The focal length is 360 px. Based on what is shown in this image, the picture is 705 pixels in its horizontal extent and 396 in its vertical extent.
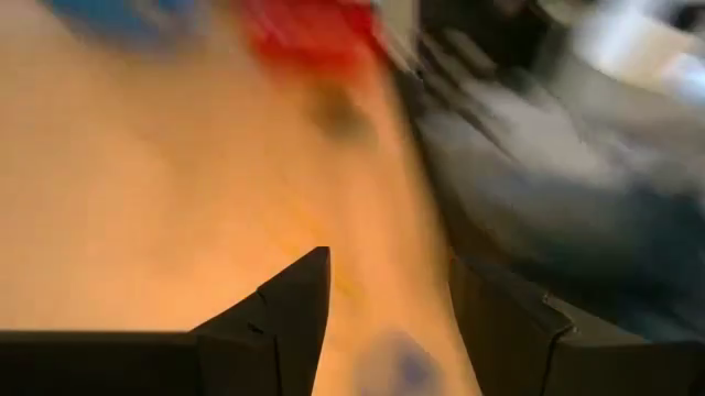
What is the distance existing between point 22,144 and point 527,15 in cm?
67.1

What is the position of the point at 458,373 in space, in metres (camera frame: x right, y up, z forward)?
(0.070, -0.118, 0.243)

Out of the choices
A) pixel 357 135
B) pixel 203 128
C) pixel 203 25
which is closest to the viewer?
pixel 203 128

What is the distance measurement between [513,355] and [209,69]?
1.410 feet

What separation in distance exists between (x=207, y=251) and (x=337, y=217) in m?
0.106

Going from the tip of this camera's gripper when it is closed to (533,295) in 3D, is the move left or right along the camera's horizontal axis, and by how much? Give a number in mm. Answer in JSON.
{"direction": "right", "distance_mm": 27}

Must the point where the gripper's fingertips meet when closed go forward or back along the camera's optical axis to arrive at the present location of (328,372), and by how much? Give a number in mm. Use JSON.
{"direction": "forward", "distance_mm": 117}

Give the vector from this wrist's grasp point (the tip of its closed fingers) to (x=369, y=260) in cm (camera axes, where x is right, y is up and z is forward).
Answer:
(0.1, -2.8, 17.7)

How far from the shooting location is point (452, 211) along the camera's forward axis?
1.105 feet

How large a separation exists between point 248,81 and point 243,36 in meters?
0.104

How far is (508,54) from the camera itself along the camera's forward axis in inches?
23.76

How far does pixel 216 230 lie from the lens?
276 millimetres

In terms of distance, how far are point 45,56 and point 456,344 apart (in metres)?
0.480

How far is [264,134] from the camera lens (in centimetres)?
35.5

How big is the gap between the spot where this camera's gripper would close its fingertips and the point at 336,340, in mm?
153

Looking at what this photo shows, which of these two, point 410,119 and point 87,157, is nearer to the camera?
point 87,157

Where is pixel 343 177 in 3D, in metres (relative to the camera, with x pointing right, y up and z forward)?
(-0.012, 0.023, 0.339)

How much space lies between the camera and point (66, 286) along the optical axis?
0.228 meters

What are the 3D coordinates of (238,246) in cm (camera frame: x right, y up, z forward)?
(-8.9, -3.5, 27.1)

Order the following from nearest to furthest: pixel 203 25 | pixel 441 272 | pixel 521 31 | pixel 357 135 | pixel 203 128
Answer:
1. pixel 441 272
2. pixel 203 128
3. pixel 357 135
4. pixel 203 25
5. pixel 521 31

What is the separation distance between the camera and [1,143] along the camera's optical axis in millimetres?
288

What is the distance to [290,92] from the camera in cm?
40.8

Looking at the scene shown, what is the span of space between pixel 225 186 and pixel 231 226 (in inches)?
1.66

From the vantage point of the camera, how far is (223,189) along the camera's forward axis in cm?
30.2

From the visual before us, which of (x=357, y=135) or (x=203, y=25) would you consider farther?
(x=203, y=25)

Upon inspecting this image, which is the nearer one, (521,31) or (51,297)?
(51,297)

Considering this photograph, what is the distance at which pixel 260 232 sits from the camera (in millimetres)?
282
